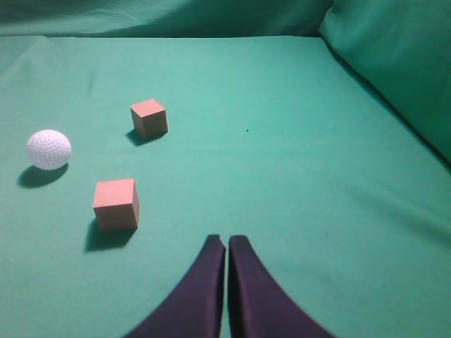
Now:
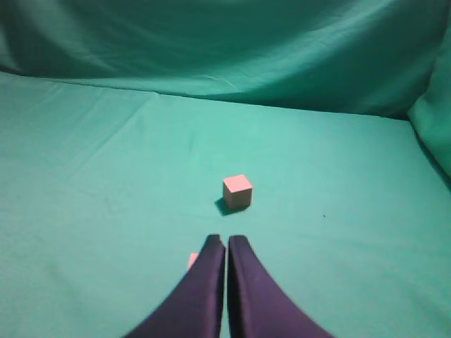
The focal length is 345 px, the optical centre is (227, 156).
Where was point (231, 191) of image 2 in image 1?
[141, 116]
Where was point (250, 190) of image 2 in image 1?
[163, 113]
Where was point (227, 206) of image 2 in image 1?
[140, 136]
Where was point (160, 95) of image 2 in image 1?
[48, 38]
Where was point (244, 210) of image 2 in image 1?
[160, 137]
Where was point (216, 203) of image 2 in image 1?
[127, 135]
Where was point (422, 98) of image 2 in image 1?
[330, 10]
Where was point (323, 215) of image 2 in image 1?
[246, 130]
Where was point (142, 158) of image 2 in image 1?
[31, 102]
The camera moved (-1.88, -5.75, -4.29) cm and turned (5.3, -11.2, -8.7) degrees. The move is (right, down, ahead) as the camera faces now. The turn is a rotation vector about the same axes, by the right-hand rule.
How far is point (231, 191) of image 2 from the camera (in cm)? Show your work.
Same point in image 1: (141, 116)
Lens distortion: small
Corrected for the turn = (141, 116) rotated by (-5.3, 11.2, 8.7) degrees = (215, 142)
Shift in y = 142 - 191 = -49 px
Pixels from centre = 142 - 156 = -14 px
Depth = (focal length * move down - pixels from centre * move ahead) / shift = (345 * (-5.75) - (-14) * (-4.29)) / (-49) = (-1983.75 - 60.06) / (-49) = -2043.81 / (-49) = 41.7 cm
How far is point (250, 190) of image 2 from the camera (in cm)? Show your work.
Same point in image 1: (163, 113)
Lens distortion: small
Corrected for the turn = (163, 113) rotated by (-5.3, 11.2, 8.7) degrees = (236, 142)
Shift in y = 142 - 190 = -48 px
Pixels from centre = 142 - 156 = -14 px
Depth = (focal length * move down - pixels from centre * move ahead) / shift = (345 * (-5.75) - (-14) * (-4.29)) / (-48) = (-1983.75 - 60.06) / (-48) = -2043.81 / (-48) = 42.6 cm
